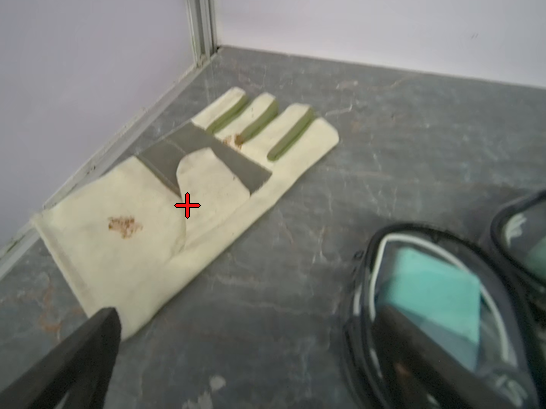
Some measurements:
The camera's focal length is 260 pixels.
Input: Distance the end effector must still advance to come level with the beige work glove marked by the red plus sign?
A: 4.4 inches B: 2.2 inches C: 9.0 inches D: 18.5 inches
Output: A
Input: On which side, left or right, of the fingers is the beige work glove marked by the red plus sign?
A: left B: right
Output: A
